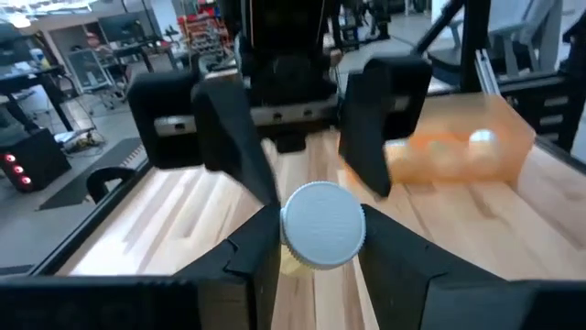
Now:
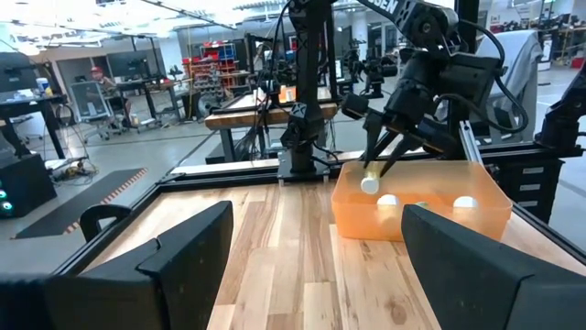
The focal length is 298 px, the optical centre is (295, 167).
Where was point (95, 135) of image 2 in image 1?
[100, 105]
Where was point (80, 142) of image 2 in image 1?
[85, 114]
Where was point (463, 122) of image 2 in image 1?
[480, 52]
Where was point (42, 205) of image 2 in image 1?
[59, 178]
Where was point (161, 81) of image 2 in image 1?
[158, 43]
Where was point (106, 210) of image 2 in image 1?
[111, 172]
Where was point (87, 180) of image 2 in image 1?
[98, 150]
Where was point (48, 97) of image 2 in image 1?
[46, 69]
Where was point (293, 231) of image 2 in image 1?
[300, 179]
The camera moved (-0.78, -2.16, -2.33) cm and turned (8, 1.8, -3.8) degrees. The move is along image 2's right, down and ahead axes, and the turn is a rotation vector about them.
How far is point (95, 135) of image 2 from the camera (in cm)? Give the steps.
Same point in image 1: (100, 105)
Lens distortion: small
Without the rotation = (100, 105) rotated by (-8, -1.8, 3.8) degrees = (94, 134)
Shift in x = 94 − 95 = -1 px, too small to triangulate
Depth ≈ 507.2 cm
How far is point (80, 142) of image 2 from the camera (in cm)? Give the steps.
Same point in image 1: (85, 114)
Lens distortion: small
Without the rotation = (85, 114) rotated by (-8, -1.8, 3.8) degrees = (77, 141)
Shift in x = 77 − 80 = -3 px, too small to triangulate
Depth ≈ 464.0 cm
